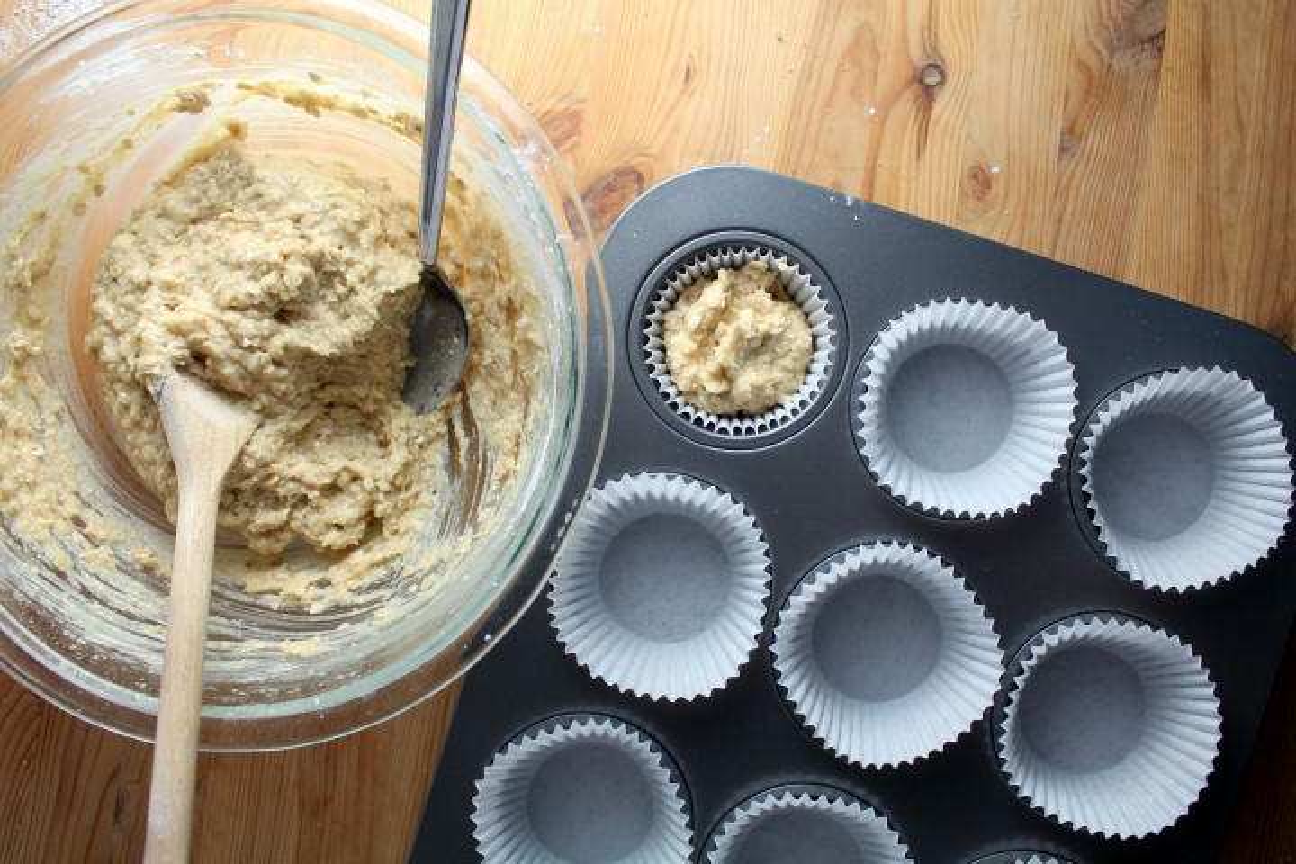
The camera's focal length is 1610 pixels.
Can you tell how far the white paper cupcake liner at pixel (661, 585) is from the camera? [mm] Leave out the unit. 552
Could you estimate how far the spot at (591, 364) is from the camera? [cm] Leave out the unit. 48.3
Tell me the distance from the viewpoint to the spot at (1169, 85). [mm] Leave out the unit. 566
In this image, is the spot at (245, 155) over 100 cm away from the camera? no
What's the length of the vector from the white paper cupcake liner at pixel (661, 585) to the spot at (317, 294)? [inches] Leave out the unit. 6.3
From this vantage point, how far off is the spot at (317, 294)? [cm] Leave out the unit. 46.9
